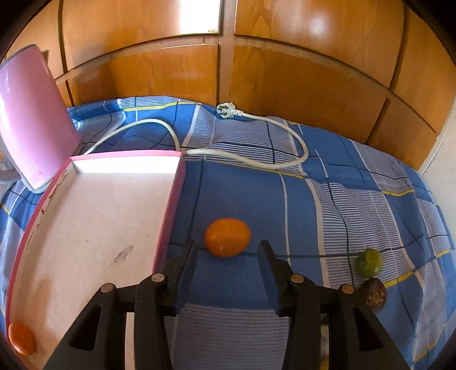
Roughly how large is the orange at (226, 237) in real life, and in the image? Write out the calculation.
True size: about 3.7 cm
Edges: (205, 237), (250, 237)
Size in pixels = 250 - 205 = 45 px
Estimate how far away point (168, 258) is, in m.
0.140
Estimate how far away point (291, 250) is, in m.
0.154
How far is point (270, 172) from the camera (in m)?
0.208
